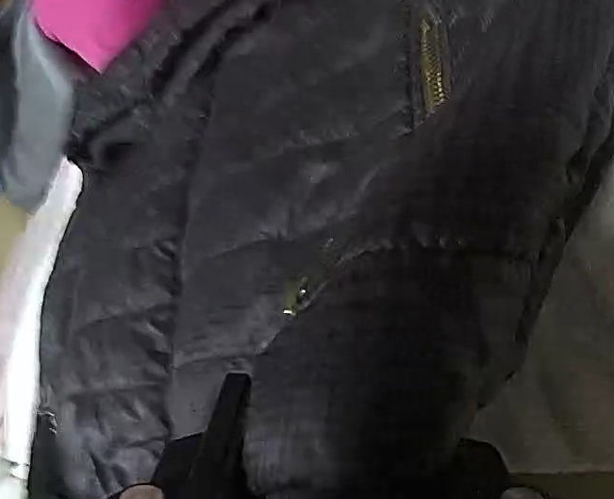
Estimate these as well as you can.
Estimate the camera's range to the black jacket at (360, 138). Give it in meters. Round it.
0.22 m.

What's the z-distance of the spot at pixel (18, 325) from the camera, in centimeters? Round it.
70 cm.

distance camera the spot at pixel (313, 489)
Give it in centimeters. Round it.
9 cm.

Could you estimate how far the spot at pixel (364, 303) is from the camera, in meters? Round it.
0.11 m.

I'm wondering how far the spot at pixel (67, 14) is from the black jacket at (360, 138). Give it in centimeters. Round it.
68 cm.

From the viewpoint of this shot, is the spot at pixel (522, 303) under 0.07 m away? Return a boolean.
False

